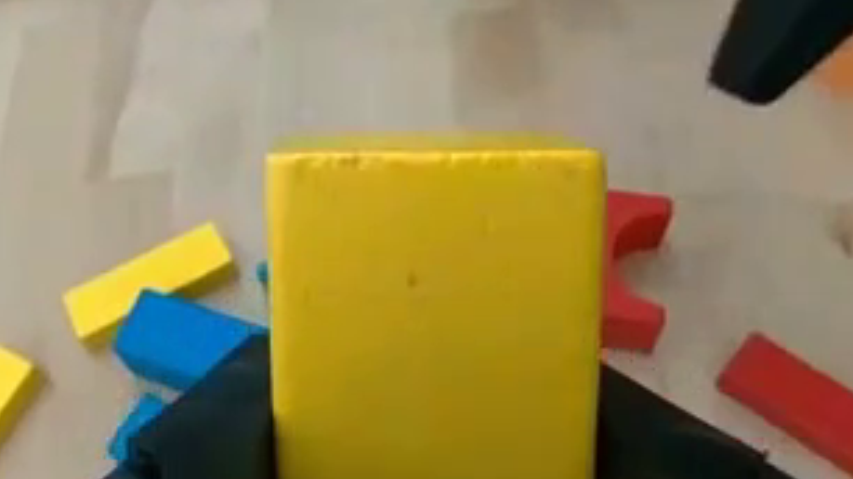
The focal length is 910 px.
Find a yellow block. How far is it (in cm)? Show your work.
Location: (430, 419)
Opposite edges: (277, 430), (595, 430)
Size in pixels = 595 - 277 = 318 px
Real size: about 2.9 cm
Distance = focal length * real size / size in pixels = 910 * 2.9 / 318 = 8.3 cm
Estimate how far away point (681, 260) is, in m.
0.401
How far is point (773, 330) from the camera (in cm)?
38.0
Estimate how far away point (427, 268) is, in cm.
7.8
